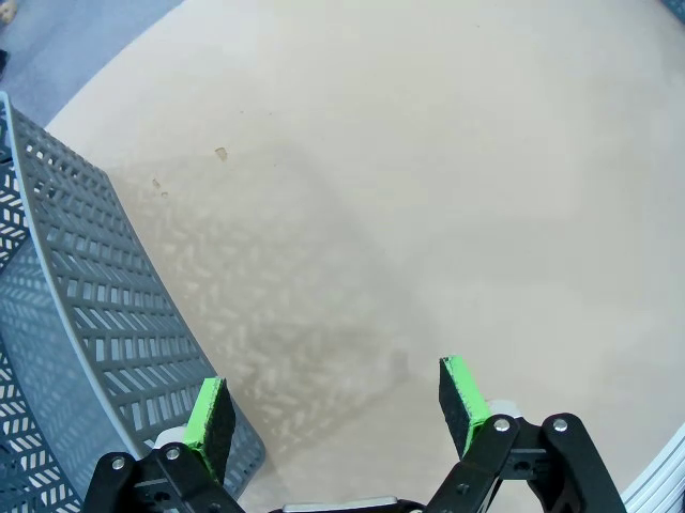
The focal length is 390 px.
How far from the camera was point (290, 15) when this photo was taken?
0.943 ft

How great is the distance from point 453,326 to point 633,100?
0.256 m

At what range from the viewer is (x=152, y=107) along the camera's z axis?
0.288 m

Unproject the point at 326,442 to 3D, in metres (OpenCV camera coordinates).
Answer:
(-0.010, 0.122, 0.237)

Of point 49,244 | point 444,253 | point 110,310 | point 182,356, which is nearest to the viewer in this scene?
point 49,244

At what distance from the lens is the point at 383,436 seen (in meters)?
0.234

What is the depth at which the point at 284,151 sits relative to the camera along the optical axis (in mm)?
268

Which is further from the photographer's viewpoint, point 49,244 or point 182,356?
point 182,356

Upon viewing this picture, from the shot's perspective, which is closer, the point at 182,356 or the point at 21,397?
the point at 182,356

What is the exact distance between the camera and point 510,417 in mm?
94

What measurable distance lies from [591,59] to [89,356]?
0.407m

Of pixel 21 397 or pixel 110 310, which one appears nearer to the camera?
pixel 110 310

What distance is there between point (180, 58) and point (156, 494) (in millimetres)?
336

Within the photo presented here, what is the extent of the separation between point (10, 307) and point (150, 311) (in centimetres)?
21.2

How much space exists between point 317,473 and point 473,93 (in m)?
0.295

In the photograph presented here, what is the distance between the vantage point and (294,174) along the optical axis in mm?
265

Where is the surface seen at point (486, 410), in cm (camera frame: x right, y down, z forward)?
(4.2, 4.4, 10.0)

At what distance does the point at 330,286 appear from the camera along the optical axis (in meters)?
0.251

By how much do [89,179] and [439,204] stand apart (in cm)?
25.5

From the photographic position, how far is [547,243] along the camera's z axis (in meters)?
0.240

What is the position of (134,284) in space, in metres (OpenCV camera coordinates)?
(-0.130, 0.016, 0.220)

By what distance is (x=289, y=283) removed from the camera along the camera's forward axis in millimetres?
254

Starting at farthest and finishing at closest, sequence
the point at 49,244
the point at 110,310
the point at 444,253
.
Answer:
1. the point at 444,253
2. the point at 110,310
3. the point at 49,244
